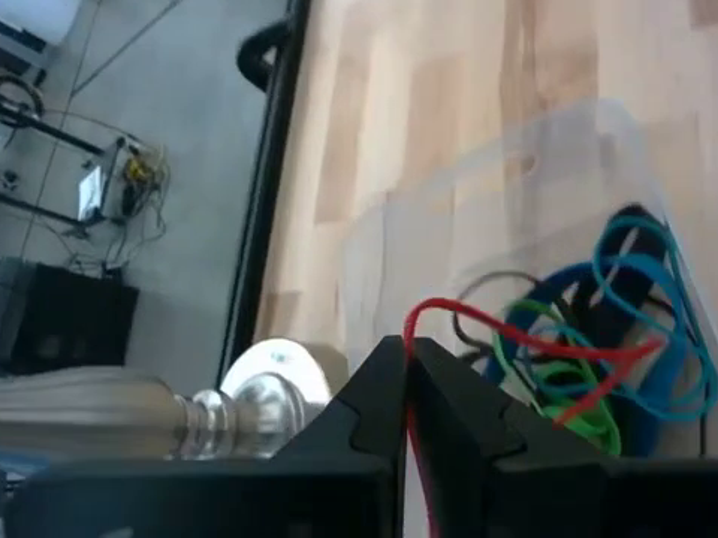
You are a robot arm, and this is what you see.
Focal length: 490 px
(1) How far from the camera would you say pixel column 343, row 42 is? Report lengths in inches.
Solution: 17 inches
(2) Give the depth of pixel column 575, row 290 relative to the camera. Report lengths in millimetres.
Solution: 220 millimetres
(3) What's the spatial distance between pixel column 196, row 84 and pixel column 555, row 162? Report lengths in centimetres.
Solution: 287 centimetres
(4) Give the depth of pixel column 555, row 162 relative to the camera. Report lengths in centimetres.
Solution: 27 centimetres
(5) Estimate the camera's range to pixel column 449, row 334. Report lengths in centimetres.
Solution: 29 centimetres
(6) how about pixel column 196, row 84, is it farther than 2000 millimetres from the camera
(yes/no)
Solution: yes
